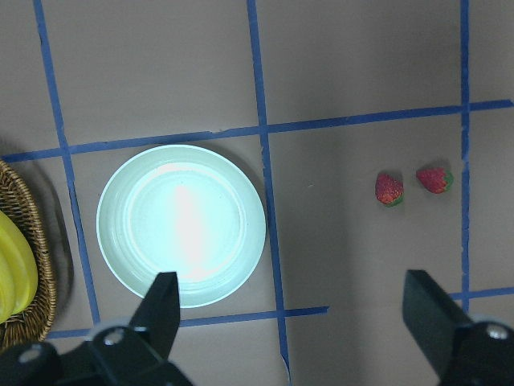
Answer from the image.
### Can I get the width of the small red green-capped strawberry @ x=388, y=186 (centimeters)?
3.1 centimeters

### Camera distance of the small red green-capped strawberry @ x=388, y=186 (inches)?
17.1 inches

